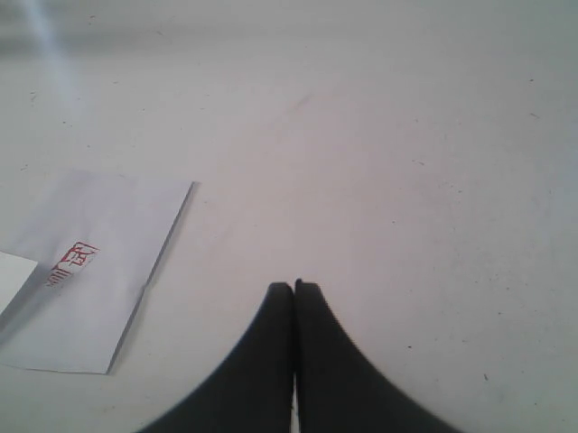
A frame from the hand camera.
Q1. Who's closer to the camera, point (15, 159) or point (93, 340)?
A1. Point (93, 340)

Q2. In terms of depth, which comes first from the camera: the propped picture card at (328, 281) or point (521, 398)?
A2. I can't find the propped picture card in this picture.

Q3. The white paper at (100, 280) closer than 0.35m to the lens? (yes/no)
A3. Yes

